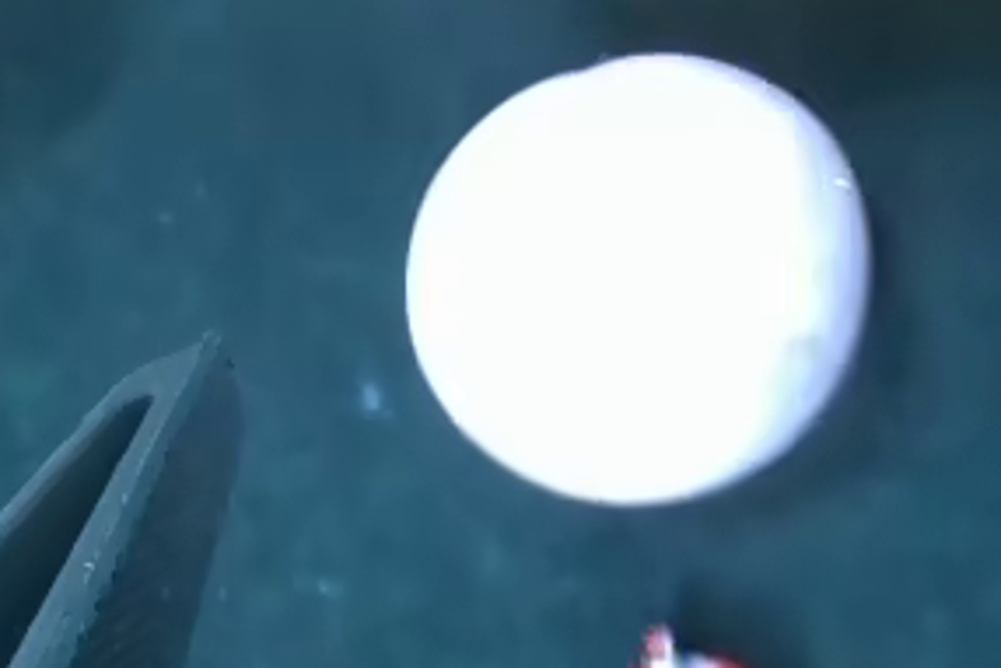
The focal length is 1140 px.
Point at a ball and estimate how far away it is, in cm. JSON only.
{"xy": [642, 278], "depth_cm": 14.7}
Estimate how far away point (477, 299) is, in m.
0.16
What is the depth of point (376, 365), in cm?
20.2
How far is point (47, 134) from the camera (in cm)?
20.1
